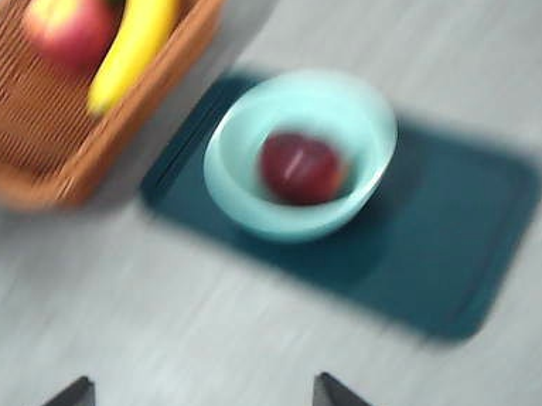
1. need width of the plum at 300,167
I need it in inches. Digits only.
2.3
